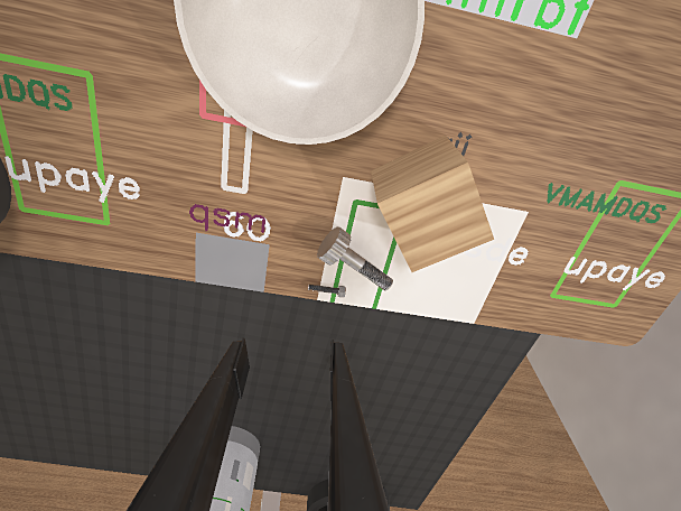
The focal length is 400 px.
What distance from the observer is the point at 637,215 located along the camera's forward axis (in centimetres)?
26.2

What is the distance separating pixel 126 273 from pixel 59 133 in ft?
0.321

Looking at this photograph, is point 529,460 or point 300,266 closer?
point 300,266

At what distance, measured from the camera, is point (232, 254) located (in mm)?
276

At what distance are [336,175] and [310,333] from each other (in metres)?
0.131

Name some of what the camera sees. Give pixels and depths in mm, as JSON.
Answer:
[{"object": "bolt", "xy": [339, 250], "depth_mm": 249}, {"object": "bowl", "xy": [301, 56], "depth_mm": 209}, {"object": "cube", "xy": [431, 204], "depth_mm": 205}]

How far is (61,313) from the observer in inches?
11.93

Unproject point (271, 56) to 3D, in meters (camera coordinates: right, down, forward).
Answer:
(-0.035, -0.102, 0.209)

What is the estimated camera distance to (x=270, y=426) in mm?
376

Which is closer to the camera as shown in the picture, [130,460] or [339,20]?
[339,20]

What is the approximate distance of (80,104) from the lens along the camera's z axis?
225 mm

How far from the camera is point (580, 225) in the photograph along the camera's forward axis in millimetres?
266

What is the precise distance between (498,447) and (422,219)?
1.794 meters

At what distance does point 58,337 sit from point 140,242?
121 mm

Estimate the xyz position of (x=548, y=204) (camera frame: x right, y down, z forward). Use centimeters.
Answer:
(13.3, -3.3, 25.8)

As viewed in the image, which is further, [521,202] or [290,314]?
[290,314]

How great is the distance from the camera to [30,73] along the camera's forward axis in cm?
21.7

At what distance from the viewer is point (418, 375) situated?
341 millimetres
